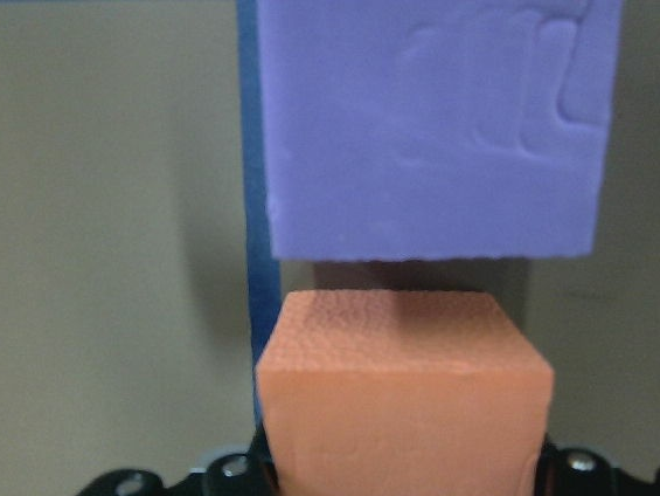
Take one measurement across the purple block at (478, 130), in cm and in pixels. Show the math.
Actual size ≈ 5.9 cm
Opposite edges: (264, 130), (608, 130)
Apparent size = 608 - 264 = 344 px
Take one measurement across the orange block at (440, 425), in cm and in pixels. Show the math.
Actual size ≈ 5.5 cm
Opposite edges: (265, 425), (544, 425)
Apparent size = 544 - 265 = 279 px
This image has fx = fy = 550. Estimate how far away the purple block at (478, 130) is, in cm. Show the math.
Distance from the camera = focal length * actual size / apparent size = 550 * 5.9 / 344 = 9.4 cm
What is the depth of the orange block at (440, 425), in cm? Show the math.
Distance from the camera = focal length * actual size / apparent size = 550 * 5.5 / 279 = 10.8 cm
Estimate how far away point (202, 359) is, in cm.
17.2
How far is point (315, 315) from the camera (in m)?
0.134
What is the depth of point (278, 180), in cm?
9.7
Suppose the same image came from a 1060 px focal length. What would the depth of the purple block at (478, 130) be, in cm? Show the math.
Distance from the camera = focal length * actual size / apparent size = 1060 * 5.9 / 344 = 18.2 cm
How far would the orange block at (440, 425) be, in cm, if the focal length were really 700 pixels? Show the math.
Distance from the camera = focal length * actual size / apparent size = 700 * 5.5 / 279 = 13.8 cm
